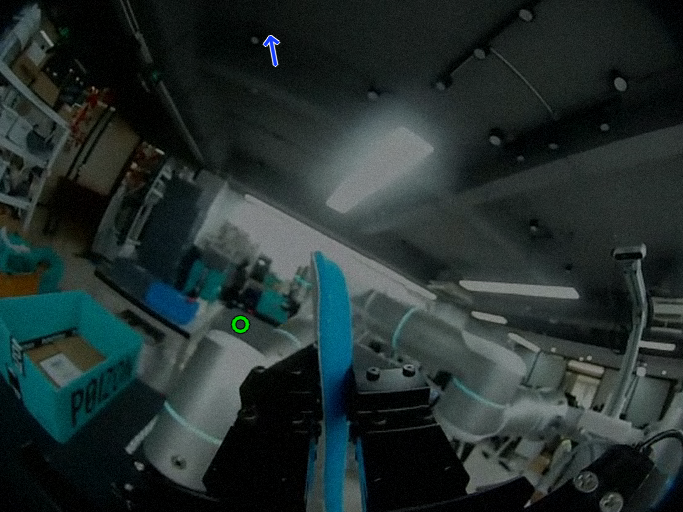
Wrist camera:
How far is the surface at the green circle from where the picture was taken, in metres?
about 2.00 m

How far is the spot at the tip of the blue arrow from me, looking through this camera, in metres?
about 1.72 m

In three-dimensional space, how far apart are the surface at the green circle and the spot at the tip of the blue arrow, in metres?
about 2.64 m

